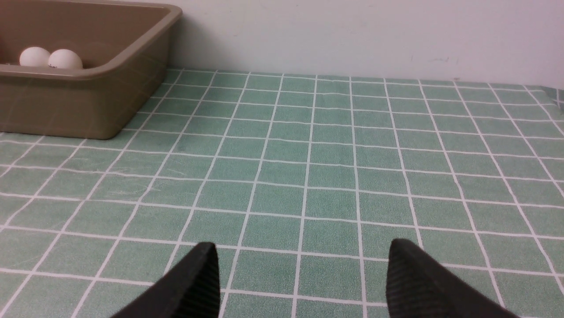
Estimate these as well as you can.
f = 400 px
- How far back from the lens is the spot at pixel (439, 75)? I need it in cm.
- 56.8 centimetres
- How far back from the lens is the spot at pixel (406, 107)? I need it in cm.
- 50.7 centimetres
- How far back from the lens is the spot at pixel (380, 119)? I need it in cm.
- 47.8 centimetres
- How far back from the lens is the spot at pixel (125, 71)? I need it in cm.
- 41.4 centimetres
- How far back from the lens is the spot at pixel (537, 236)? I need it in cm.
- 32.8 centimetres
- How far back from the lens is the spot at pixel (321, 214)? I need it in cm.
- 34.4 centimetres
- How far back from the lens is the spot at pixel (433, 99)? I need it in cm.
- 52.5 centimetres
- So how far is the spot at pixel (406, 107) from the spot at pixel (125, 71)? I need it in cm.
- 33.2 centimetres
